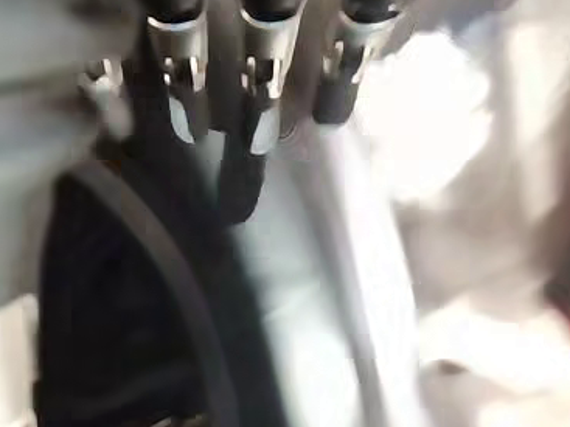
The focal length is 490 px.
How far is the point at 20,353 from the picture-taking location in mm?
77

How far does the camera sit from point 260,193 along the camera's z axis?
17.5 centimetres

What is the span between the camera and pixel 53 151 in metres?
0.060

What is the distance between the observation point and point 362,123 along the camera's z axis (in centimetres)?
19.3

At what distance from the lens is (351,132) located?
18.6 cm

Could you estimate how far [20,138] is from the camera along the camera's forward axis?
0.185 ft

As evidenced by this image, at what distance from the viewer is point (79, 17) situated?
5.4cm
